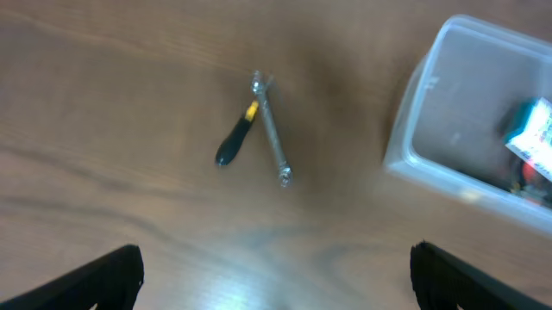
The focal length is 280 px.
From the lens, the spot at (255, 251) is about 361 mm away.
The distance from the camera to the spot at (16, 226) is 367 mm.
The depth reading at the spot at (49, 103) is 406 mm.
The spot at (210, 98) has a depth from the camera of 408 mm.
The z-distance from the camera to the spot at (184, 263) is 358 mm.
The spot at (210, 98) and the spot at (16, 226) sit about 307 mm from each other.
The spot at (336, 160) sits 388 mm from the camera.
